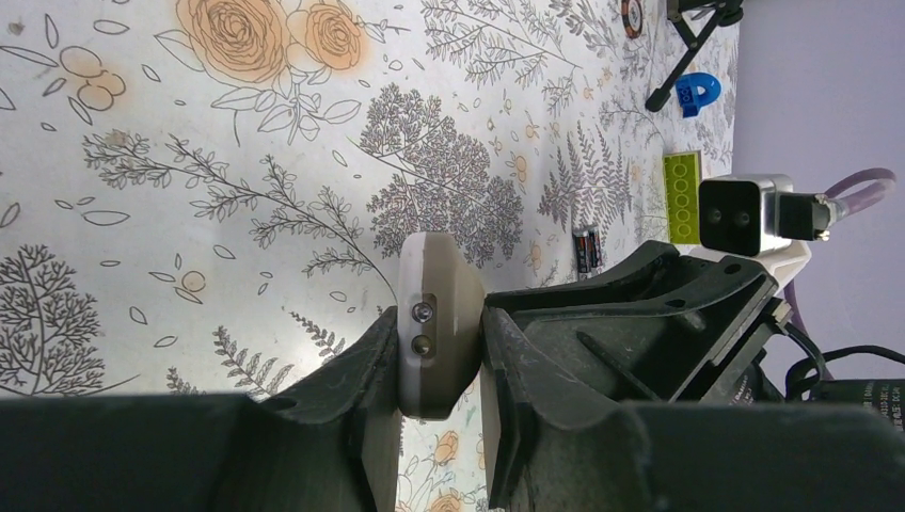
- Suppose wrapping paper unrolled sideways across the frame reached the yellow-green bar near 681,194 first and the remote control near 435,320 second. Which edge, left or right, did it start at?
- right
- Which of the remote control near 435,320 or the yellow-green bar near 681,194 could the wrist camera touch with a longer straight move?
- the yellow-green bar
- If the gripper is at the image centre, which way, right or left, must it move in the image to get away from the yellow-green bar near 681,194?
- left
